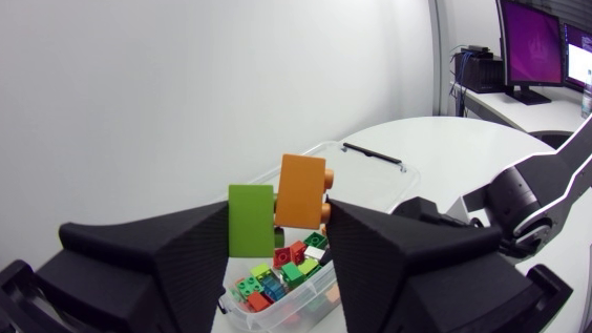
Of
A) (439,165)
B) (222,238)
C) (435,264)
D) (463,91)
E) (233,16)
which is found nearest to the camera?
(435,264)

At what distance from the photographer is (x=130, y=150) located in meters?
0.419

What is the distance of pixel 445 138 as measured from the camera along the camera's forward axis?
68.6cm

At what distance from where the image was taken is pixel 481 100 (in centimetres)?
92.1

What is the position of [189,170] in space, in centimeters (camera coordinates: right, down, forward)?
(-25.1, 1.4, 52.3)

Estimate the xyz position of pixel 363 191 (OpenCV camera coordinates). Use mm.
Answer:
(113, 43, 385)

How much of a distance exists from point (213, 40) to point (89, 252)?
1.755ft

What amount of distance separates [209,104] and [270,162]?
0.241 metres

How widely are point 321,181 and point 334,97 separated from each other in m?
0.692

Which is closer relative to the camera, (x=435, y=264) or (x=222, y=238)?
(x=435, y=264)

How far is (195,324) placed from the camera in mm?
57

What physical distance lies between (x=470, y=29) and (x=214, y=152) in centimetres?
216.7

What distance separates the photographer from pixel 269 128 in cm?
62.7

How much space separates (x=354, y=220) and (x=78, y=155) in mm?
539

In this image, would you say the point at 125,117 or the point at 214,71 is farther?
the point at 214,71

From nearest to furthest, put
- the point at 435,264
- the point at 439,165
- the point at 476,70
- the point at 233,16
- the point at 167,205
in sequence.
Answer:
the point at 435,264 < the point at 233,16 < the point at 167,205 < the point at 439,165 < the point at 476,70

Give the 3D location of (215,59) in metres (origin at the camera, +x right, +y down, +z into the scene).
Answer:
(-0.181, -0.240, 0.477)

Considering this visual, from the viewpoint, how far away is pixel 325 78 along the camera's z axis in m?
0.694

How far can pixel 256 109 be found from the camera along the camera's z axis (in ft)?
1.920

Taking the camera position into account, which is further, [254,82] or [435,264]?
[254,82]

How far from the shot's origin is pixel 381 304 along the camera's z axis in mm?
52

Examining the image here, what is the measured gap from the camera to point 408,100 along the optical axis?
1.077 metres

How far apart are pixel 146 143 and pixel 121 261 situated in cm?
49.5
